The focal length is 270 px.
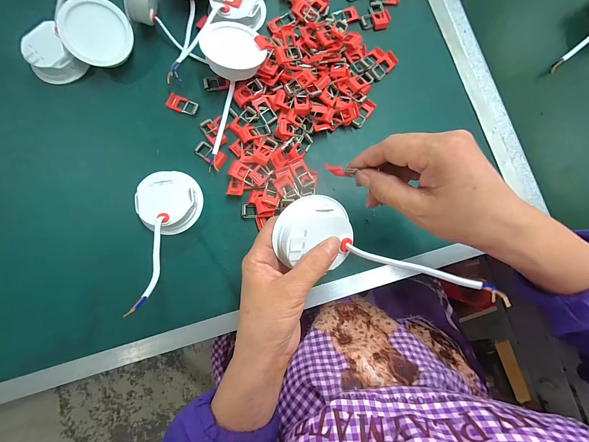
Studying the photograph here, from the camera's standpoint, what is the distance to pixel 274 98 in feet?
1.060

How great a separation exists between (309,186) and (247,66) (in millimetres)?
152

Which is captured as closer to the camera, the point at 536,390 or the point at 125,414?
the point at 536,390

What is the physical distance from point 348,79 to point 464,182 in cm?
21.4

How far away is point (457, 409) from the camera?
20.1 cm

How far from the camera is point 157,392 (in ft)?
3.227

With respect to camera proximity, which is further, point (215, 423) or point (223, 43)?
point (223, 43)

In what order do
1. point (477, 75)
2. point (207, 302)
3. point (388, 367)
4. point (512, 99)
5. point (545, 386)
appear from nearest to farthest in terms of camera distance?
point (388, 367)
point (207, 302)
point (477, 75)
point (545, 386)
point (512, 99)

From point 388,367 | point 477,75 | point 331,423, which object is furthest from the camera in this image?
point 477,75

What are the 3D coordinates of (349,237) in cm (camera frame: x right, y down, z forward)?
(4.7, 1.4, 23.3)

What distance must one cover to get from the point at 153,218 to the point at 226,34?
0.218 m

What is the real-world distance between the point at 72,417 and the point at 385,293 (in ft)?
3.981

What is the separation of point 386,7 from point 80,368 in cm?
56.0

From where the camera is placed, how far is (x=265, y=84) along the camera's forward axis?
0.324m

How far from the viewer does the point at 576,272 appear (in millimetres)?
182

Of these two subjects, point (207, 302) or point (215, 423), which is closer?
point (215, 423)

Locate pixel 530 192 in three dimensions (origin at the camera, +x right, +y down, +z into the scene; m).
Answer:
(0.286, -0.034, 0.330)

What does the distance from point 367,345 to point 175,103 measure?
0.359 meters

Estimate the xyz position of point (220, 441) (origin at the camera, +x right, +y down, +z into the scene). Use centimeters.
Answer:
(-5.5, 16.3, 20.1)

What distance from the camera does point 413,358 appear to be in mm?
291

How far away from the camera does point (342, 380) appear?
0.271m

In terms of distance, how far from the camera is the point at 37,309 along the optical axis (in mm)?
556

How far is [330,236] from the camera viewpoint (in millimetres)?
227
